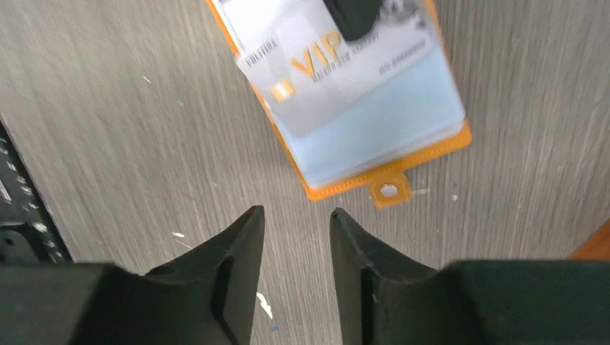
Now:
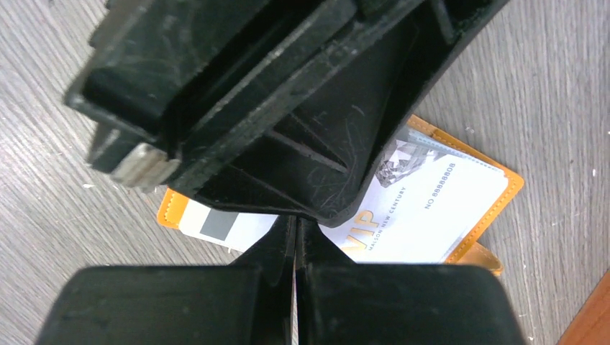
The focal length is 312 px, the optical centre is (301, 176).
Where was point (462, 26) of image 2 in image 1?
moved
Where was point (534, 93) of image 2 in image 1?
[585, 20]
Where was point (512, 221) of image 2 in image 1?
[523, 152]
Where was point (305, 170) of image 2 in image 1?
out of view
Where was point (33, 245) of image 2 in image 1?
[91, 38]
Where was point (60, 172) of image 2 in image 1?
out of view
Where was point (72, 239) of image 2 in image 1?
[127, 43]
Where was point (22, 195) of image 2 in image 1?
out of view
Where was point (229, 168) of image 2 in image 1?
out of view
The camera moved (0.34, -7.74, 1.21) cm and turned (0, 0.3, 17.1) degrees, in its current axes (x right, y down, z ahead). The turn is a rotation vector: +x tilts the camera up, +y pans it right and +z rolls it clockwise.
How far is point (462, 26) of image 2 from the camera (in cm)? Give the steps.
Same point in image 1: it moved, so can't triangulate
Depth by eye ~ 6.0 cm
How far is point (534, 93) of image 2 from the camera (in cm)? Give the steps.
Same point in image 1: (585, 20)
Lens distortion: small
Corrected for the turn = (585, 20) rotated by (0, -0.3, -17.1) degrees = (524, -55)
Parallax in y = -55 - 93 = -148 px
Pixels from centre = -55 - 176 = -231 px
Depth = (focal length * move down - pixels from centre * move ahead) / parallax = (312 * (-7.74) - (-231) * 1.21) / (-148) = (-2414.88 - (-279.51)) / (-148) = -2135.37 / (-148) = 14.4 cm
